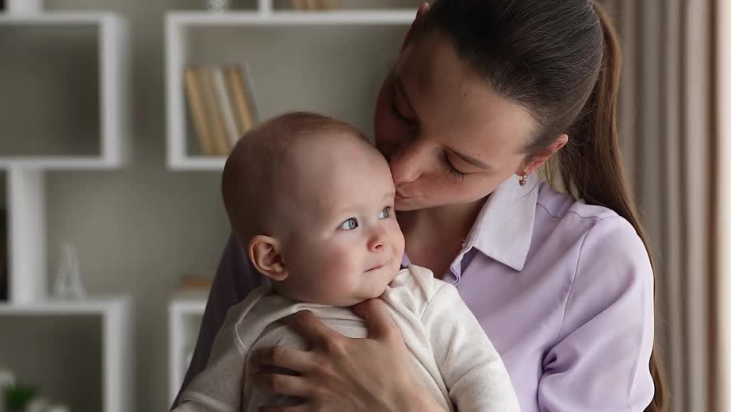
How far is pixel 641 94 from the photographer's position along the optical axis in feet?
9.26

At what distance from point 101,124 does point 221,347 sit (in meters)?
1.93

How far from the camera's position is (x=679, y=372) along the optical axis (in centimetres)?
247

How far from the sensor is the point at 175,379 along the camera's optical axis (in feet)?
9.82

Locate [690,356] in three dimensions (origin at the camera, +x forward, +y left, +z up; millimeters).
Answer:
(2383, -815, -375)

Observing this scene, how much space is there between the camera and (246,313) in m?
1.29

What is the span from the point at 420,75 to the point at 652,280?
458 mm

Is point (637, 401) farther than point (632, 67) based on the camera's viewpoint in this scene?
No

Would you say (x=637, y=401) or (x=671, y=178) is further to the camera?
(x=671, y=178)

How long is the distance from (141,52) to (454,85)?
224 centimetres

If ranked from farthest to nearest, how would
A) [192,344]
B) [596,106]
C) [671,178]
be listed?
[192,344]
[671,178]
[596,106]

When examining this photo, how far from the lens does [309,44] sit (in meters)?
3.22

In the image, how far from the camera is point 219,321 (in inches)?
60.0

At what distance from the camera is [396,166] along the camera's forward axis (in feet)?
4.09

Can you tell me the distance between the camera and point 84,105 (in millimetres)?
3238

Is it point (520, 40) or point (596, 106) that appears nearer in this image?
point (520, 40)

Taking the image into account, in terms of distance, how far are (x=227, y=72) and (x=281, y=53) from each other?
279 mm

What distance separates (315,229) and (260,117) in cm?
202

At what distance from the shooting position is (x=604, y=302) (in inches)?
52.3

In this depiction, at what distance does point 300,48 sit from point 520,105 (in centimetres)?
208

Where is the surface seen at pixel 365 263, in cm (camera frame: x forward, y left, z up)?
(122, 0, -7)

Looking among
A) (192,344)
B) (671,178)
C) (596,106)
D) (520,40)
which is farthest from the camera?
(192,344)

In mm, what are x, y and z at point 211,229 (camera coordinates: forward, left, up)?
(3252, 517, -80)
